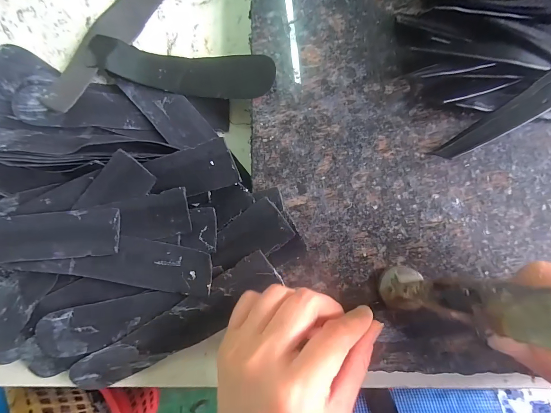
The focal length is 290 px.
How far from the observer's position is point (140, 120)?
25.0 centimetres

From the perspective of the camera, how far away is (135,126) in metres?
0.25

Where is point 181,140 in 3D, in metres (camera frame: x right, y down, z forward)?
(-0.079, -0.055, 0.244)

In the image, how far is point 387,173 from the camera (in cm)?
21.7

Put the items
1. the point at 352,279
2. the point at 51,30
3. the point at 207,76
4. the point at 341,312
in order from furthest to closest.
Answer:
the point at 51,30, the point at 207,76, the point at 352,279, the point at 341,312

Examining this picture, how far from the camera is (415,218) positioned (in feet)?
0.70

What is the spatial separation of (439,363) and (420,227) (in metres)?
0.10

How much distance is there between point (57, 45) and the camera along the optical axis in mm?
272

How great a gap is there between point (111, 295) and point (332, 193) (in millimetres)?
186

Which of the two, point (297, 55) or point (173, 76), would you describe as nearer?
point (297, 55)

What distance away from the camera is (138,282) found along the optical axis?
0.22m

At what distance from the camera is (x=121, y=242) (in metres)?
0.22

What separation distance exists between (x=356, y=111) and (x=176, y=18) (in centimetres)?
18.8

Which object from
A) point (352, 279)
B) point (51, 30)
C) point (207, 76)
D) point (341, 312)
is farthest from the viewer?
point (51, 30)

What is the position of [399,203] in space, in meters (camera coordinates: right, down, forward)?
(0.092, -0.002, 0.214)

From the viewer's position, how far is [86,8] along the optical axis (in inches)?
10.76

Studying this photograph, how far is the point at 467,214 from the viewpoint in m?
0.21

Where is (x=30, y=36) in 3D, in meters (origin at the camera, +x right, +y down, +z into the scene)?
(-0.232, -0.161, 0.274)

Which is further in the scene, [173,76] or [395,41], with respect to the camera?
[173,76]

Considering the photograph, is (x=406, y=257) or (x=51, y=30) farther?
(x=51, y=30)

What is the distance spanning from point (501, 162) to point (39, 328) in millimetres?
375

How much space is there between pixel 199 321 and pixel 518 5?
32.5 cm
